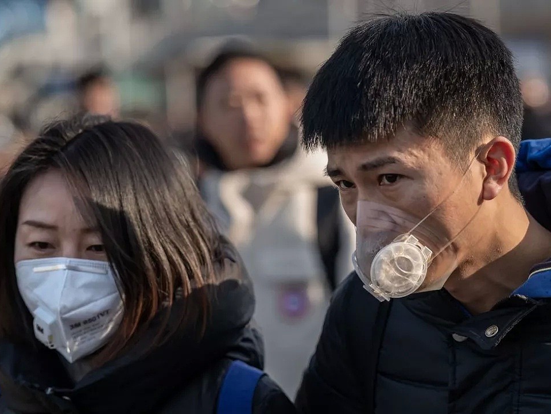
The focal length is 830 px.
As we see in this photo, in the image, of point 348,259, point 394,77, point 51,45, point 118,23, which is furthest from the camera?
point 118,23

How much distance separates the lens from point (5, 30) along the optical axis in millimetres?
13955

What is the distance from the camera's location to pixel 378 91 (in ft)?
6.05

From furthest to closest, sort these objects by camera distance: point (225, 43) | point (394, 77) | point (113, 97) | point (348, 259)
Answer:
point (113, 97) > point (225, 43) > point (348, 259) > point (394, 77)

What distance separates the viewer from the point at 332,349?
7.27ft

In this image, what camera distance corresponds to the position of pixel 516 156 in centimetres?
200

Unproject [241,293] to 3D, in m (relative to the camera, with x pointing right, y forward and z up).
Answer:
(-0.10, 2.36, -0.24)

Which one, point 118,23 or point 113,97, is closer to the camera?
point 113,97

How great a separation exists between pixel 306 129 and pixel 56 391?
3.31 ft

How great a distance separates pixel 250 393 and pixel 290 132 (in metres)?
2.12

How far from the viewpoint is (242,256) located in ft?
12.4

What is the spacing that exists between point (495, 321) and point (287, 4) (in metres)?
26.5

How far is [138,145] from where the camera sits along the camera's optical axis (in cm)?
241

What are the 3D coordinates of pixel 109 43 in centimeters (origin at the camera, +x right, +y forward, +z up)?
(-484, 2423, 476)

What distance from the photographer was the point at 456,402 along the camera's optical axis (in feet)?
6.31

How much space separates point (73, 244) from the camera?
232 cm

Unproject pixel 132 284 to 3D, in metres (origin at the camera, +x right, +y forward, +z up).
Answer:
(-0.40, 2.31, -0.22)

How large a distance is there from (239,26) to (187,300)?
24932 mm

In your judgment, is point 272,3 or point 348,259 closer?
point 348,259

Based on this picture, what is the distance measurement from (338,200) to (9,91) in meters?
14.9

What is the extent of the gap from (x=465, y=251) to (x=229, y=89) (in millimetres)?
2384

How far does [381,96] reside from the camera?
1.83 metres
